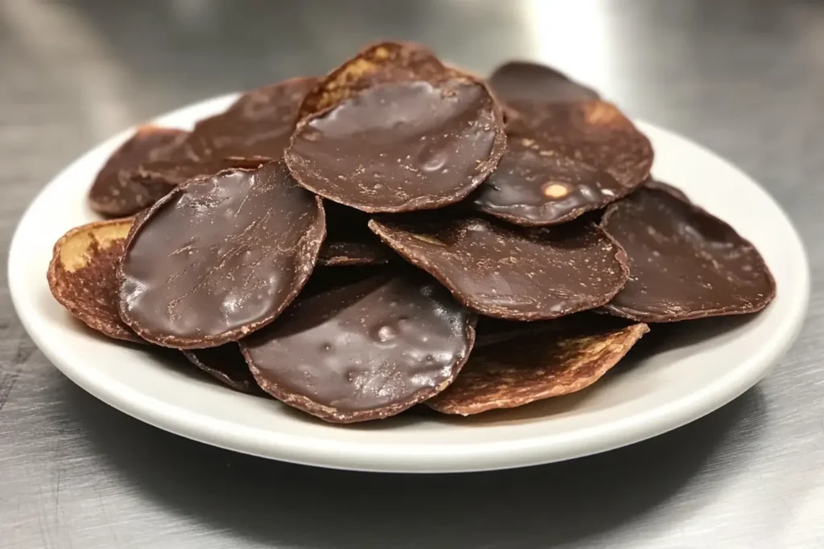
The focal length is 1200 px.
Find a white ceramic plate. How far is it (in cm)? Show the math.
Position in the image: (424, 436)
Endpoints: (43, 349), (793, 338)
Size in the image = sqrt((793 - 43)^2 + (349 - 338)^2) = 750 px
Real size ≈ 17.4 cm
Depth = focal length * real size / size in the image = 1200 * 17.4 / 750 = 27.8 cm
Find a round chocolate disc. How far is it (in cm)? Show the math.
Position in the image: (512, 265)
Endpoints: (369, 226), (624, 280)
Size in the image = sqrt((624 - 369)^2 + (280 - 226)^2) = 261 px
Real size ≈ 6.4 cm
Depth = focal length * real size / size in the image = 1200 * 6.4 / 261 = 29.4 cm
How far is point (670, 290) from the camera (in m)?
0.308
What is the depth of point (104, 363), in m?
0.281
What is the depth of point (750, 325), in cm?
30.1
